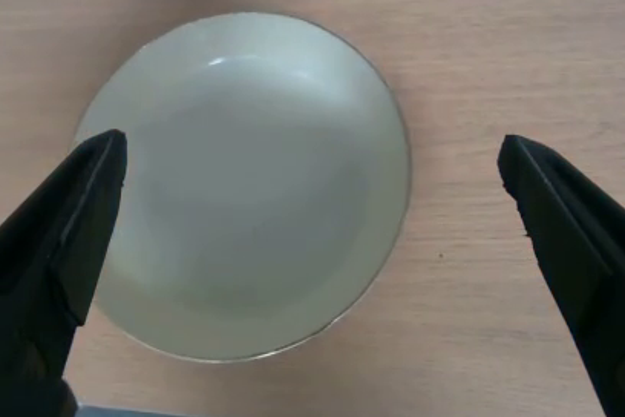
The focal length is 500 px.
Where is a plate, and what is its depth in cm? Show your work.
Position in the image: (248, 105)
Endpoints: (225, 16), (269, 353)
Span in pixels = √((269 - 225)² + (353 - 16)²) = 340 px
Actual span ≈ 14.7 cm
Depth = focal length · actual span / span in pixels = 500 · 14.7 / 340 = 21.6 cm
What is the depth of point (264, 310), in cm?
18.9
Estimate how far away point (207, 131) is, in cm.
22.4
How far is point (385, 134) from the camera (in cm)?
20.5
